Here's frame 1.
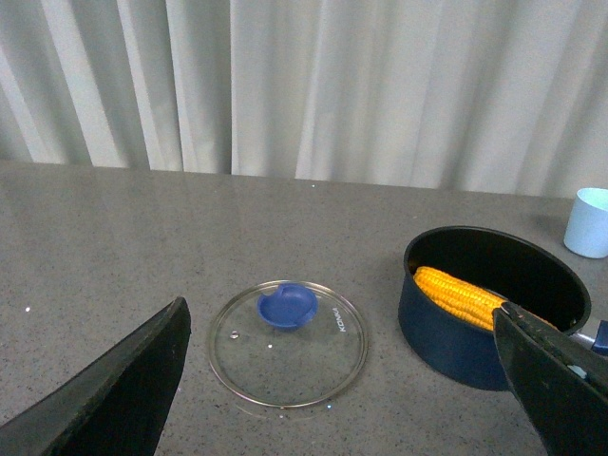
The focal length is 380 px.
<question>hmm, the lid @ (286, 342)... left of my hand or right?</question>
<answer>left</answer>
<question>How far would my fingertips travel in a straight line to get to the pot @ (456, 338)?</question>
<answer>roughly 28cm</answer>
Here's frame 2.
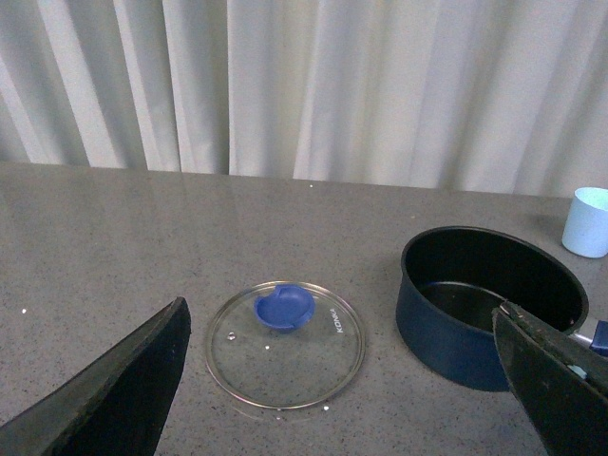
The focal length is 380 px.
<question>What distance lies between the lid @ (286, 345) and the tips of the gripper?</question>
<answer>31cm, roughly.</answer>
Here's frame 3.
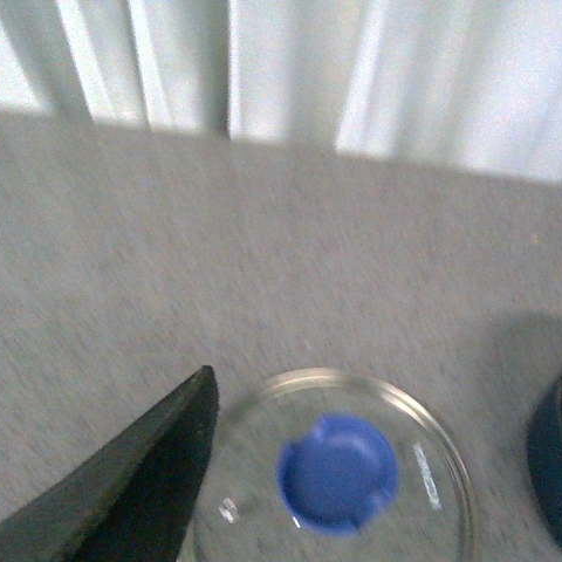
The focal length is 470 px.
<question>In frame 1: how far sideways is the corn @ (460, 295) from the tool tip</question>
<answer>15cm to the right or so.</answer>
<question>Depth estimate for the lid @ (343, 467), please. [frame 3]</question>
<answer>Maybe 24cm.</answer>
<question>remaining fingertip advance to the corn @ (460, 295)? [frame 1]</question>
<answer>22cm in the pointing direction.</answer>
